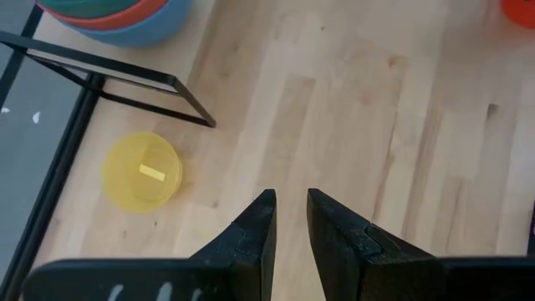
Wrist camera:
> Test item: indicate whether the red bowl at (129,17) is located left or right of the gripper.
left
> How far is it, along the gripper's heading, from the fingertips to the yellow bowl at (142,168)? Answer in centimeters. Roughly is fine. Digits only.
31
> Relative to my fingertips, how far to the side is the yellow bowl at (142,168)? Answer in centimeters. Roughly is fine. Digits only. Count right as positive.
-22
